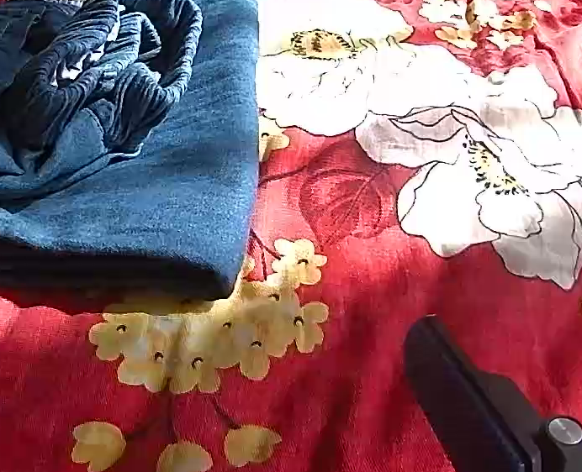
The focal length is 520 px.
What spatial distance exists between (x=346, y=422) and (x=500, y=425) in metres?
0.086

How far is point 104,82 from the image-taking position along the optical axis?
197mm

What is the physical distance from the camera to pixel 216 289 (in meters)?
0.181

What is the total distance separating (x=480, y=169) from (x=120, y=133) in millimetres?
163

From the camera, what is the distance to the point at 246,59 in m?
0.252

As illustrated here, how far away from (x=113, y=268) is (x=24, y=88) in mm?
82

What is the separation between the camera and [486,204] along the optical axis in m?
0.214

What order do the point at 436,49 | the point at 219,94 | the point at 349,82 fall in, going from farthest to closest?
1. the point at 436,49
2. the point at 349,82
3. the point at 219,94

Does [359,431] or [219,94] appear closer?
[359,431]

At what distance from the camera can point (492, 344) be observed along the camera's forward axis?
17.3 cm

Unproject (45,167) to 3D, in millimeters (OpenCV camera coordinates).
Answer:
(-97, -26, 187)

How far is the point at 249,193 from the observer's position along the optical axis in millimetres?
199

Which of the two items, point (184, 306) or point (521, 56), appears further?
point (521, 56)

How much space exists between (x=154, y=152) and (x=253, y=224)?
0.189ft

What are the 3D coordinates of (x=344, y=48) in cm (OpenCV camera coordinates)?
(3.6, -11.5, 30.5)

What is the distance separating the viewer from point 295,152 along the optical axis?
0.230m

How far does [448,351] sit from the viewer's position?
0.319 feet

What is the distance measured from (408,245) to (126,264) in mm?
109

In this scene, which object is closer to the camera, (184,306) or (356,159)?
(184,306)

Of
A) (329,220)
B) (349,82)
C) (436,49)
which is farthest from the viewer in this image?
(436,49)

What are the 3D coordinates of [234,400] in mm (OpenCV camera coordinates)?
(-17, 54, 164)

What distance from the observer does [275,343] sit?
17.7 centimetres
